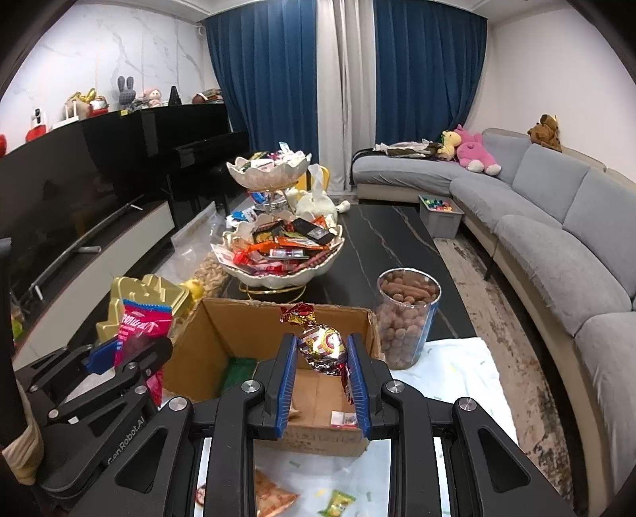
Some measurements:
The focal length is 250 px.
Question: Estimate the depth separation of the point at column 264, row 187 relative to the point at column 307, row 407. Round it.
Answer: 17 cm

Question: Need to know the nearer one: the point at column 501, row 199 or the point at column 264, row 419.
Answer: the point at column 264, row 419

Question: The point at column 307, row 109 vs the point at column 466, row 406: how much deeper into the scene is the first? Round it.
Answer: 196 cm

